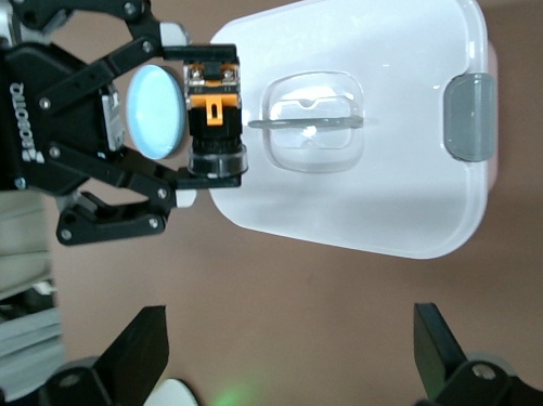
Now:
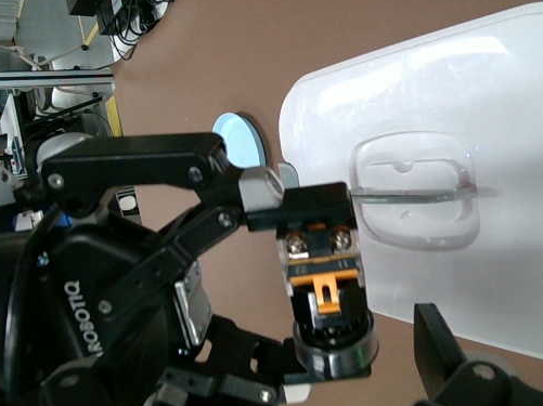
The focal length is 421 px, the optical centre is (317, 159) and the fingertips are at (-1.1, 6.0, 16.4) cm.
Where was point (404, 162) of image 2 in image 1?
[309, 99]
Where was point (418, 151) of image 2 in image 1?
[322, 89]
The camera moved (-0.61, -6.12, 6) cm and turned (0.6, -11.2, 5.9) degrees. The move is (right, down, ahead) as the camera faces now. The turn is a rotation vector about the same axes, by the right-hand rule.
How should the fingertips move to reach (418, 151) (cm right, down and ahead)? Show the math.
Same point in image 1: (322, 89)
Lens distortion: small
Without the rotation = (322, 89) rotated by (-0.6, 11.2, -5.9) degrees = (398, 88)
Disparity in y = 88 - 151 = -63 px
Pixels from centre = 88 - 159 = -71 px
Depth = (focal length * move down - pixels from centre * move ahead) / disparity = (421 * (-6.12) - (-71) * 6) / (-63) = (-2576.52 - (-426)) / (-63) = -2150.52 / (-63) = 34.1 cm
Right of the camera = (x - centre x) * depth / focal length = (418 - 317) * 34.1 / 421 = 8.2 cm
Down from the camera = (y - centre y) * depth / focal length = (151 - 159) * 34.1 / 421 = -0.6 cm
From the fingertips = (right, down, depth) - fingertips = (8.2, -0.6, 34.1) - (-1.1, 6.0, 16.4) = (9.3, -6.6, 17.7) cm
If I closed now, would that point be between the fingertips? no
